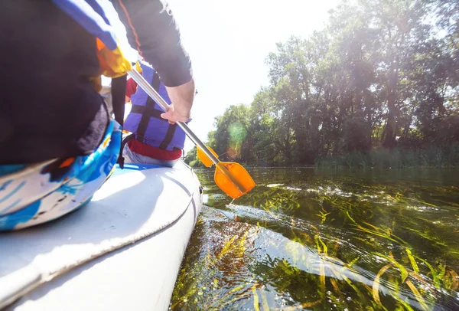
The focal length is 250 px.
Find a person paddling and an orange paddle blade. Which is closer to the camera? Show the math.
Person paddling: at (151, 125), depth ≈ 163.8 cm
Orange paddle blade: at (233, 179), depth ≈ 189.6 cm
Depths: 163.8 < 189.6
Answer: person paddling
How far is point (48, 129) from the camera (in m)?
0.60
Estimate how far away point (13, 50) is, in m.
0.55
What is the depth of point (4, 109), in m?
0.56
